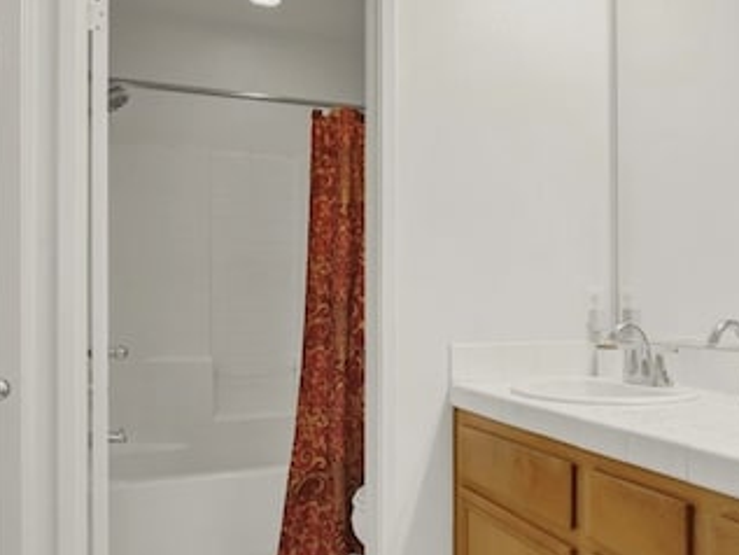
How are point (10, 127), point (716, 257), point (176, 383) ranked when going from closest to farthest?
point (10, 127), point (716, 257), point (176, 383)

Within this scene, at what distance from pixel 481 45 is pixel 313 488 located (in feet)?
5.43

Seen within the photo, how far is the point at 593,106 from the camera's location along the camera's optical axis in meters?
2.25

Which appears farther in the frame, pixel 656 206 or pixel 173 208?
pixel 173 208

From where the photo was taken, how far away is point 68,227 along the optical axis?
1.79 m

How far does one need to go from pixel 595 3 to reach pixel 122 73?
215 centimetres

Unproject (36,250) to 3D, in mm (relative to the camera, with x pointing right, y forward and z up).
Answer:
(-728, 1746, 58)

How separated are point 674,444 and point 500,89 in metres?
1.26

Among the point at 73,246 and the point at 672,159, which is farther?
the point at 672,159

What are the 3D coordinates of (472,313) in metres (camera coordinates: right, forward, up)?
(0.30, 2.11, -0.10)

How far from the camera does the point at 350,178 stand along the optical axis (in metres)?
2.89

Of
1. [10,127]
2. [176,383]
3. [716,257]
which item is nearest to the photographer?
[10,127]

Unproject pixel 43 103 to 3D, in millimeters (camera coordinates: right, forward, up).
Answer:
(-728, 1786, 392)

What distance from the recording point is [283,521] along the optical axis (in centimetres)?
277

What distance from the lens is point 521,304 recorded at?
2160 millimetres

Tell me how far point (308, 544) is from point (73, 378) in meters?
1.27

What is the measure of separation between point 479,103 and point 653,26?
59 centimetres

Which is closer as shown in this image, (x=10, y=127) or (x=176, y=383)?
(x=10, y=127)

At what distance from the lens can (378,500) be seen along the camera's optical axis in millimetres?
2040

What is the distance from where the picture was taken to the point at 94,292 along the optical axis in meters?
1.90

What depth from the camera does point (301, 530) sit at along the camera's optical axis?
2734mm

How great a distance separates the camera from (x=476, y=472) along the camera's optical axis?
75.7 inches

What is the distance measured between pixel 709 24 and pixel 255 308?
2424 mm
